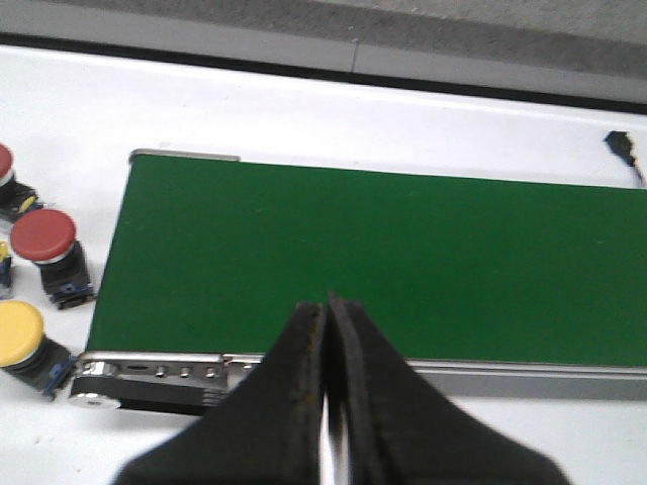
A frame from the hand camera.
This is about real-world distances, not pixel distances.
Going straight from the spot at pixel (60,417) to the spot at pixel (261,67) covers 377 mm.
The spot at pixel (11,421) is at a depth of 316 mm.
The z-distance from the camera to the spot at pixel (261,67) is 536 mm.
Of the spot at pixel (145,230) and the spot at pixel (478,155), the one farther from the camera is the spot at pixel (478,155).
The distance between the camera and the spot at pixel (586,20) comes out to 501 mm.
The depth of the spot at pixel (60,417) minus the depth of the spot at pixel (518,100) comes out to -248 mm.
